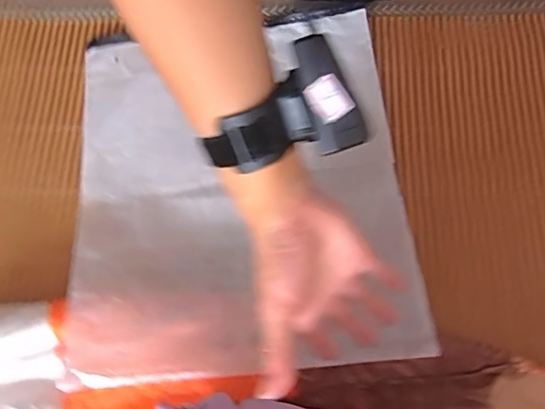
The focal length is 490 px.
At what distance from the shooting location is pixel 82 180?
0.55 metres

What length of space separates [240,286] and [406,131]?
0.27 m

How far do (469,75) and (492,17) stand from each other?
8.5 centimetres

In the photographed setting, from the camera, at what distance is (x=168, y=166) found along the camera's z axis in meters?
0.56

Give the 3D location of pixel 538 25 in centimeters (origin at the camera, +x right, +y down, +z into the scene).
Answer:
(32.8, -22.0, 61.5)

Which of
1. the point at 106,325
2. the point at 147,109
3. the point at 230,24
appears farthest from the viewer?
the point at 147,109

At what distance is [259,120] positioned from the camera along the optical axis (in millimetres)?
282

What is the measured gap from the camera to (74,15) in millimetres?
623

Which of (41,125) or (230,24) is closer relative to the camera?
(230,24)

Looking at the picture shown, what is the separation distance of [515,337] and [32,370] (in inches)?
18.01

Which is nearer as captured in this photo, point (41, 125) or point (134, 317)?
point (134, 317)

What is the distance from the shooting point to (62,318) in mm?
458

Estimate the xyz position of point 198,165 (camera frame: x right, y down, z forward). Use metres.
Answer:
(-0.084, -0.044, 0.559)

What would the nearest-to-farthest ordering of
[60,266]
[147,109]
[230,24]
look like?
[230,24], [60,266], [147,109]

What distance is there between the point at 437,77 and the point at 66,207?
0.46 m

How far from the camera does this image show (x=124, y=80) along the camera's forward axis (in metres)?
0.59

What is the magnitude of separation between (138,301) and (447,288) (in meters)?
0.31

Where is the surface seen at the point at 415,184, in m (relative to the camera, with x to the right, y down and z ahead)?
(0.159, -0.022, 0.548)

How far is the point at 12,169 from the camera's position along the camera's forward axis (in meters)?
0.56

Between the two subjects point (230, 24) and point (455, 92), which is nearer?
point (230, 24)

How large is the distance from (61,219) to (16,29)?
0.882ft

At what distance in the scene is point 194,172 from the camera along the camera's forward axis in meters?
0.56

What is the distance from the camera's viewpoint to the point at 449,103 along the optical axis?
591mm
